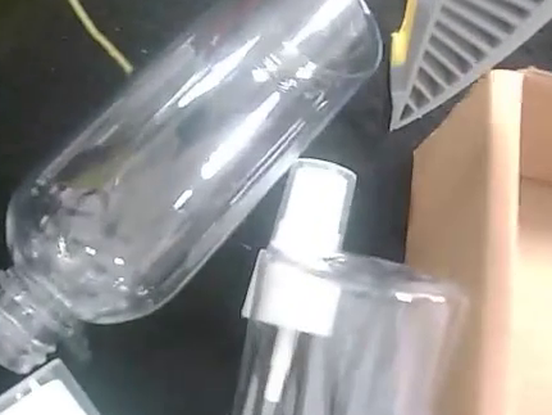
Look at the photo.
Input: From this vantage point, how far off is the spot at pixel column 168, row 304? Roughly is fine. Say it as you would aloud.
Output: sixteen centimetres
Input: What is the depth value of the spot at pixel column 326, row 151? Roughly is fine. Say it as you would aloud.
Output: eighteen centimetres
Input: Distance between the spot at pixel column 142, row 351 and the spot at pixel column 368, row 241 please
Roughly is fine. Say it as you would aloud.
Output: seven centimetres
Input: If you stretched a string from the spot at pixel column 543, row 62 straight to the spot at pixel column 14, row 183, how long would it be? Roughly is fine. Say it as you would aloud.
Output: seventeen centimetres
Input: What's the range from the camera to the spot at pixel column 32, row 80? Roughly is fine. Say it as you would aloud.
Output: seventeen centimetres
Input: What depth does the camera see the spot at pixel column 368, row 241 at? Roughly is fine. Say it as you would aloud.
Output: eighteen centimetres
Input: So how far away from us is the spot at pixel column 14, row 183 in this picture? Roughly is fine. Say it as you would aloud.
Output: sixteen centimetres
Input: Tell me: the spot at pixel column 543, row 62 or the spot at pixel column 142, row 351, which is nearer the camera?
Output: the spot at pixel column 142, row 351
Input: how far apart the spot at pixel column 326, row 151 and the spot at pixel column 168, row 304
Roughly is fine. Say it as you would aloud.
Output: six centimetres
